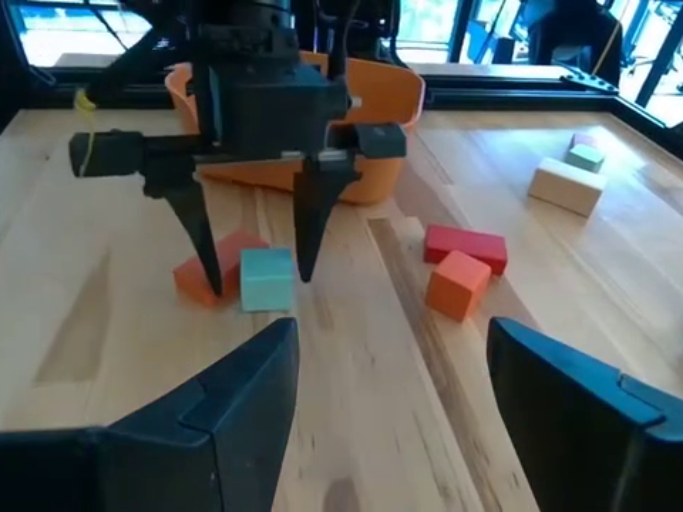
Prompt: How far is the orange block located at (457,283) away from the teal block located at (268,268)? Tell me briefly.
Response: Straight-line distance, the orange block located at (457,283) to the teal block located at (268,268): 11.8 cm.

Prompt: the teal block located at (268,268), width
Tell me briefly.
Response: Side to side, the width of the teal block located at (268,268) is about 3.1 cm.

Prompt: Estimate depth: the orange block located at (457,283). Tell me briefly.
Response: Measured from the camera, the orange block located at (457,283) is 29.0 cm away.

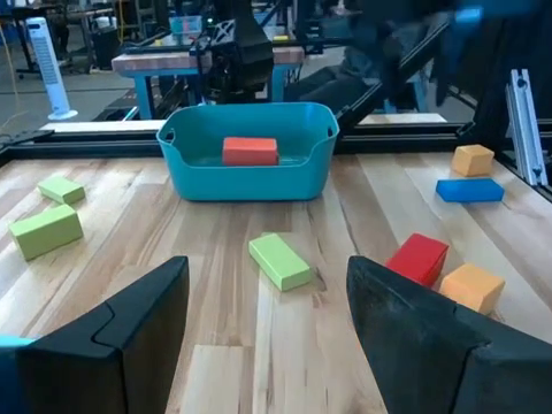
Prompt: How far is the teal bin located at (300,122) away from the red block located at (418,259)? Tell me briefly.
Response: Straight-line distance, the teal bin located at (300,122) to the red block located at (418,259): 26.8 cm.

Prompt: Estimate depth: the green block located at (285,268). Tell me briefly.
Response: Measured from the camera, the green block located at (285,268) is 31.4 cm away.

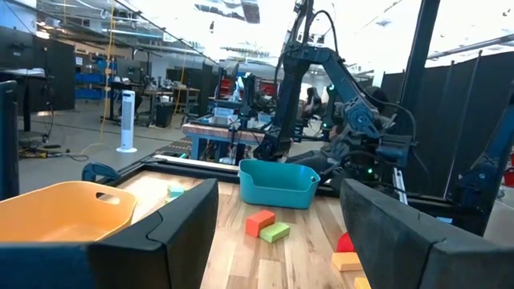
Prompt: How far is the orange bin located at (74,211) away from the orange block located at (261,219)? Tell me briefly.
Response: Straight-line distance, the orange bin located at (74,211) to the orange block located at (261,219): 32.7 cm.

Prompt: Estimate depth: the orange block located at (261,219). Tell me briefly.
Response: Measured from the camera, the orange block located at (261,219) is 51.0 cm away.

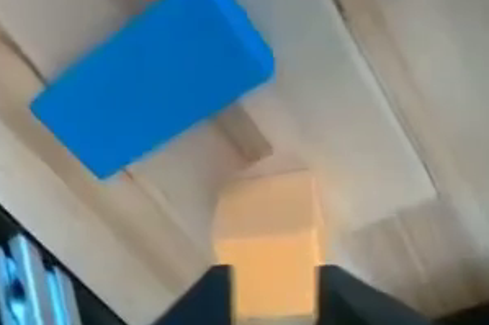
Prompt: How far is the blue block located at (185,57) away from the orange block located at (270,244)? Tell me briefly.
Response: Straight-line distance, the blue block located at (185,57) to the orange block located at (270,244): 5.1 cm.

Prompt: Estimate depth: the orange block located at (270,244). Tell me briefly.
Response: Measured from the camera, the orange block located at (270,244) is 13.6 cm away.

